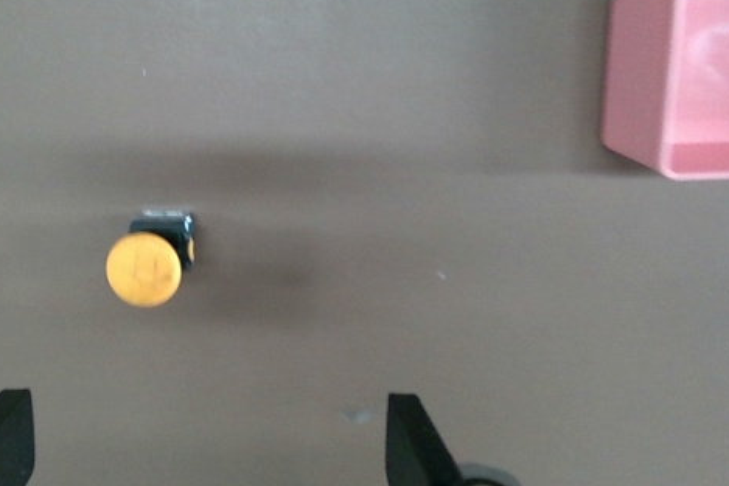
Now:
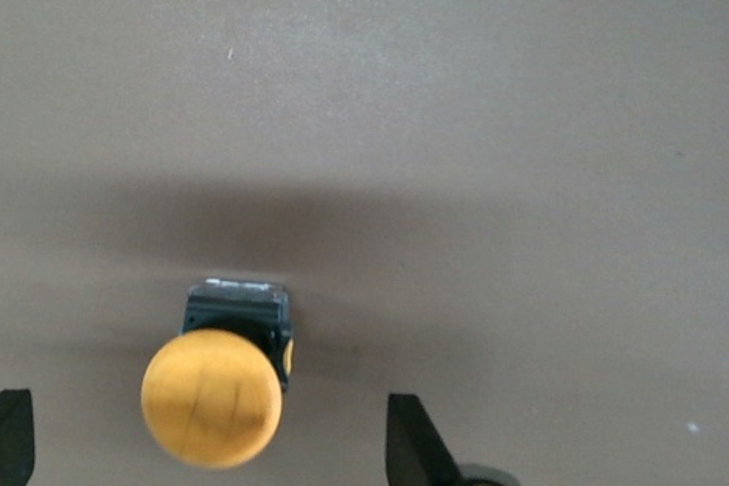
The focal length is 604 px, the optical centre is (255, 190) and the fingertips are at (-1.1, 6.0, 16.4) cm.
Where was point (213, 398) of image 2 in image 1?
[143, 267]
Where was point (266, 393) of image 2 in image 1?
[171, 263]
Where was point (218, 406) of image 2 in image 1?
[146, 271]
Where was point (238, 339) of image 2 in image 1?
[155, 236]
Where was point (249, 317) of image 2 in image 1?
[166, 229]
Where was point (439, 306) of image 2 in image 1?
[287, 217]
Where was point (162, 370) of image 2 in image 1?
[115, 255]
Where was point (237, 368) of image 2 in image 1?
[155, 251]
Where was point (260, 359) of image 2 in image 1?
[167, 246]
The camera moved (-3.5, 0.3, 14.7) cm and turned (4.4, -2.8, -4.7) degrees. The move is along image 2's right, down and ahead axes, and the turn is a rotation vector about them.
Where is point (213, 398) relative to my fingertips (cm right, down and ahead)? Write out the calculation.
Same point in image 1: (143, 267)
Lens distortion: small
Without the rotation = (143, 267) rotated by (-4.4, 2.8, 4.7) degrees = (164, 306)
Shift in y = 306 − 398 = -92 px
Pixels from centre = 306 − 190 = 116 px
Depth = (focal length × move down − pixels from centre × move ahead) ÷ shift = (604 × 0.3 − 116 × 14.7) ÷ (-92) = (181.2 − 1705.2) ÷ (-92) = -1524 ÷ (-92) = 16.6 cm
Right of the camera = (x − centre x) × depth ÷ focal length = (213 − 255) × 16.6 ÷ 604 = -1.2 cm
Down from the camera = (y − centre y) × depth ÷ focal length = (398 − 190) × 16.6 ÷ 604 = 5.7 cm
From the fingertips = (right, down, depth) − fingertips = (-1.2, 5.7, 16.6) − (-1.1, 6.0, 16.4) = (-0.1, -0.3, 0.2) cm
Is that point where the fingertips would close? yes
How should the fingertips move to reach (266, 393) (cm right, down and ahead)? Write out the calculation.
Same point in image 1: (171, 263)
Lens distortion: small
Without the rotation = (171, 263) rotated by (-4.4, 2.8, 4.7) degrees = (192, 304)
Shift in y = 304 − 393 = -89 px
Pixels from centre = 304 − 190 = 114 px
Depth = (focal length × move down − pixels from centre × move ahead) ÷ shift = (604 × 0.3 − 114 × 14.7) ÷ (-89) = (181.2 − 1675.8) ÷ (-89) = -1494.6 ÷ (-89) = 16.8 cm
Right of the camera = (x − centre x) × depth ÷ focal length = (266 − 255) × 16.8 ÷ 604 = 0.3 cm
Down from the camera = (y − centre y) × depth ÷ focal length = (393 − 190) × 16.8 ÷ 604 = 5.6 cm
From the fingertips = (right, down, depth) − fingertips = (0.3, 5.6, 16.8) − (-1.1, 6.0, 16.4) = (1.4, -0.4, 0.4) cm
Is that point where the fingertips would close? maybe
